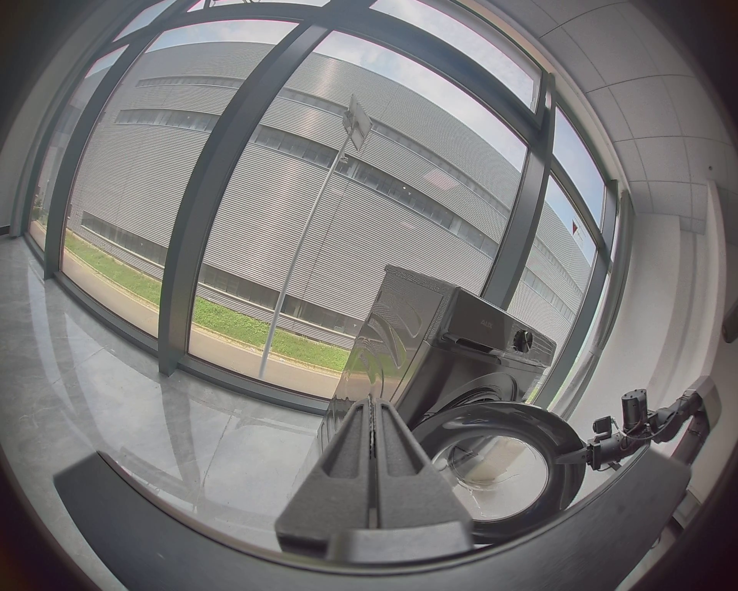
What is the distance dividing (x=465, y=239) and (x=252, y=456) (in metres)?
1.407

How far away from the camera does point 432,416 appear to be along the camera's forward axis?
38.5cm

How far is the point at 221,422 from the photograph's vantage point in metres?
0.645

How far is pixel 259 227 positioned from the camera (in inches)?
30.78

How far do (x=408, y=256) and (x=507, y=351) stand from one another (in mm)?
625

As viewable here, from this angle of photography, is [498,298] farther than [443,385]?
Yes

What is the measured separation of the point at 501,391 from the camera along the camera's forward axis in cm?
50.6

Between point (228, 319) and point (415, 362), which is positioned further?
point (228, 319)

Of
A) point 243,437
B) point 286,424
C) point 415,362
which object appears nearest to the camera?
point 415,362

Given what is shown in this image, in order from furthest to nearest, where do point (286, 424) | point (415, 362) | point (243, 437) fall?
1. point (286, 424)
2. point (243, 437)
3. point (415, 362)

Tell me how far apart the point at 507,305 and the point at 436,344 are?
0.849m

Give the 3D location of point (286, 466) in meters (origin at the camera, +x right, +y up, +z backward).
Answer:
(-0.319, -0.676, -0.602)

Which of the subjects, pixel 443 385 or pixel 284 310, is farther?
pixel 284 310

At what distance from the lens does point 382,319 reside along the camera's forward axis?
24.28 inches

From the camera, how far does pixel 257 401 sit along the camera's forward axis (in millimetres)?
857

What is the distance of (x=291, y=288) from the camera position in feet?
2.841

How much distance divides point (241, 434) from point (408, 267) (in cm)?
106.1

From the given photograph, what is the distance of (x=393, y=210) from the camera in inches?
34.79

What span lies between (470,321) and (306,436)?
2.901ft

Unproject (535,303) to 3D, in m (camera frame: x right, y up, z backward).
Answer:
(1.209, -0.061, -1.182)

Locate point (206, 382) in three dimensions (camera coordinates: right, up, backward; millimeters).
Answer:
(-813, -439, -790)

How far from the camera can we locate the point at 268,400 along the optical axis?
889 millimetres

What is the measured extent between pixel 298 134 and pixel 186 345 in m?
1.163
